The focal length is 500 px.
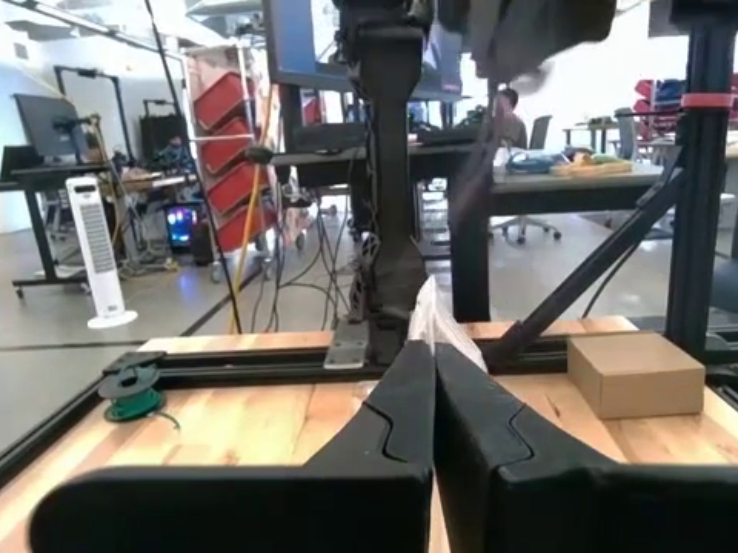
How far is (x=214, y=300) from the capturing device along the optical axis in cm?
357.0

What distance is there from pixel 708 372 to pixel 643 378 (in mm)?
161

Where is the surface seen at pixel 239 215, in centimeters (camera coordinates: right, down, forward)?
(-92.8, -43.5, 360.9)

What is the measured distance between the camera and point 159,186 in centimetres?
445.5

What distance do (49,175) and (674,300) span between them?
12.990 feet

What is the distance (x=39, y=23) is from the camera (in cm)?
491.6

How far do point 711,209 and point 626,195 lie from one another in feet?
1.244

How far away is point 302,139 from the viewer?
1.010m

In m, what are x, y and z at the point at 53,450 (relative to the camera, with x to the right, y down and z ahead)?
(-0.337, 0.187, 0.538)

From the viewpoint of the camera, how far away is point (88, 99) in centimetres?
457.3

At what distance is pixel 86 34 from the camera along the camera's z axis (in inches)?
201.87

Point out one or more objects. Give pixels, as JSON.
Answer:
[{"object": "bag", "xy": [426, 314]}]

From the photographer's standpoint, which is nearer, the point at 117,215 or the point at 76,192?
the point at 76,192

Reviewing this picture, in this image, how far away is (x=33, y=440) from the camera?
537 millimetres

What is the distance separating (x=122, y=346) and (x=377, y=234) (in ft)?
9.006

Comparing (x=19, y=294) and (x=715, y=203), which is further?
(x=19, y=294)

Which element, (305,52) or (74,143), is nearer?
(305,52)

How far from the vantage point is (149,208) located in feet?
15.205
